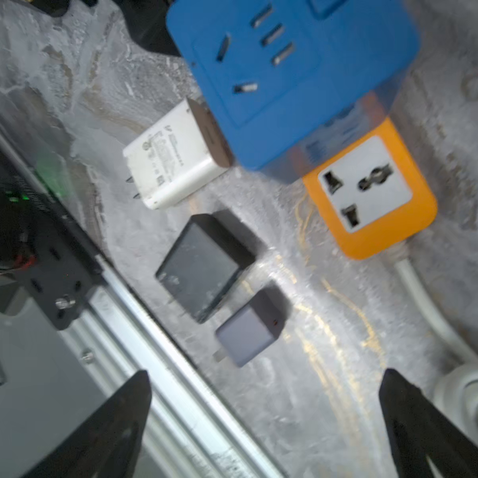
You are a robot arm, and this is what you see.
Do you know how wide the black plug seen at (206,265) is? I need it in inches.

Best guess: 1.8 in.

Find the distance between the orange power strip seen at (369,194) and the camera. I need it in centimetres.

Depth: 13.1 cm.

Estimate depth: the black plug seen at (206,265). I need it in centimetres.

I'd estimate 17.0 cm.

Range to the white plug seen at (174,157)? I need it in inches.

It's about 6.7 in away.

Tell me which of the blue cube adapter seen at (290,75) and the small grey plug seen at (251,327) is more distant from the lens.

The small grey plug is further away.

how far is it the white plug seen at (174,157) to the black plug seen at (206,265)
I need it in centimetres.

I get 6.6 cm.

